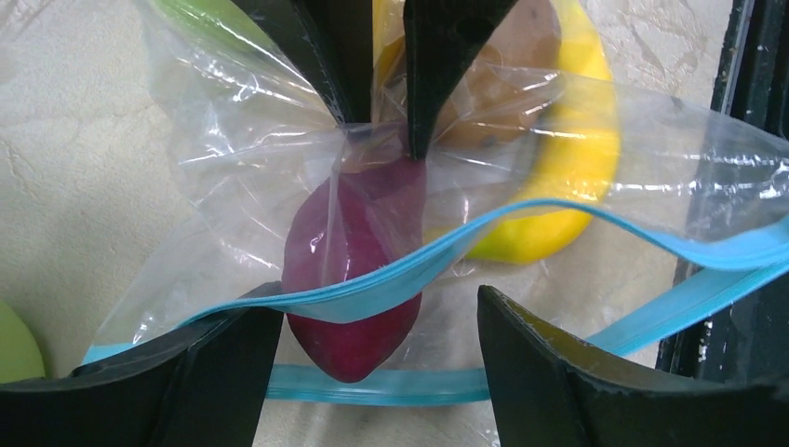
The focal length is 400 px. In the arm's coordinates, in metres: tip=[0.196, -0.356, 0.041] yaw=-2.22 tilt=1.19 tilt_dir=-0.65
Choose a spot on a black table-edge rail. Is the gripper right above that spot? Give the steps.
Black table-edge rail: at (765, 86)
Spot straight below the gripper: (380, 291)
Error right in the picture ≈ 0.213 m
Error up in the picture ≈ 0.125 m
Picture right, in the arm's axes = (cos(yaw), sin(yaw)) = (cos(-2.22), sin(-2.22)) = (-0.605, -0.797)
Picture up, in the arm's axes = (-sin(yaw), cos(yaw)) = (0.797, -0.605)
Move = error right · picture right + error up · picture up = 0.213 · (-0.605, -0.797) + 0.125 · (0.797, -0.605) = (-0.029, -0.245) m
Target = tip + move = (0.196, -0.356) + (-0.029, -0.245) = (0.167, -0.601) m
Length of the move = √((-0.029)² + (-0.245)²) = 0.247 m
Lined up (within 0.02 m)? 0.247 ≥ 0.02, so no
